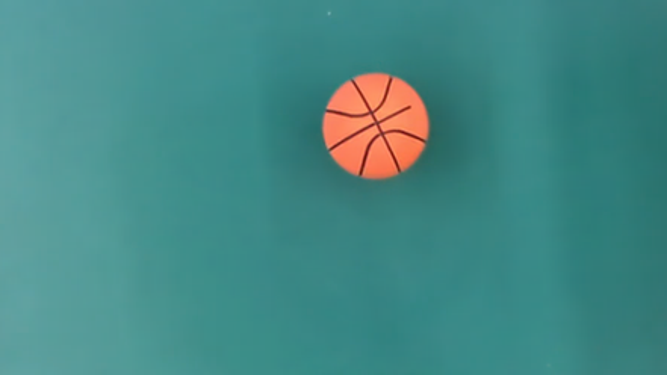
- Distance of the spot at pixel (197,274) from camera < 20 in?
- Yes
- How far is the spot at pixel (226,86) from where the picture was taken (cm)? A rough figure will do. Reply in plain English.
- The camera sees the spot at pixel (226,86) at a depth of 43 cm.
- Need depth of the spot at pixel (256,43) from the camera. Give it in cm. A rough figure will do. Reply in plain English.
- The distance between the lens and the spot at pixel (256,43) is 43 cm.
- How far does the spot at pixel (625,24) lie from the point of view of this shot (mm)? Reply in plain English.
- Seen from the camera, the spot at pixel (625,24) lies at a depth of 416 mm.
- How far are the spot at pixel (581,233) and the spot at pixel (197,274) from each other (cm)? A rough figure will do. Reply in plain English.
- The vector from the spot at pixel (581,233) to the spot at pixel (197,274) has a length of 24 cm.
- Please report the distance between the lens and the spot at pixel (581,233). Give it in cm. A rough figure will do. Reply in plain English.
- Along the camera's viewing axis, the spot at pixel (581,233) is 42 cm out.
